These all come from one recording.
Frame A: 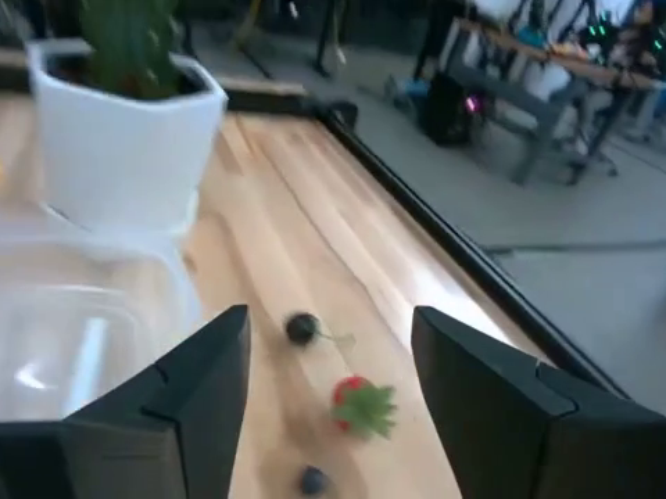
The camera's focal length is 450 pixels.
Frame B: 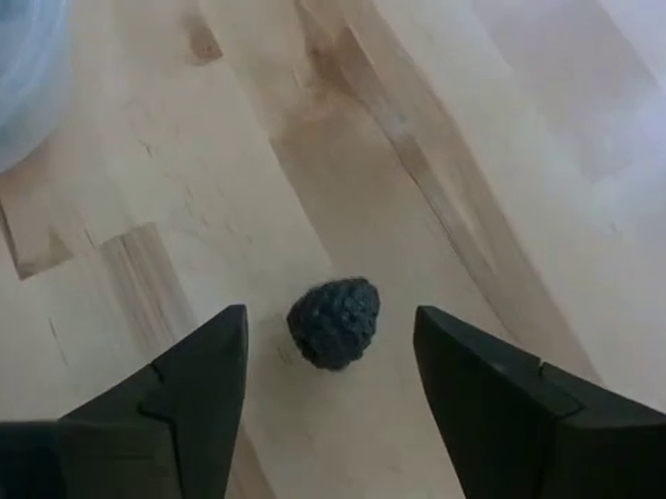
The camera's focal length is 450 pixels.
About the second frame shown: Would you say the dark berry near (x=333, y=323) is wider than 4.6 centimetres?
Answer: No.
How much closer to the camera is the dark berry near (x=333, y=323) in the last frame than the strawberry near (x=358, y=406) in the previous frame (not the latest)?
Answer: 15.6 centimetres.
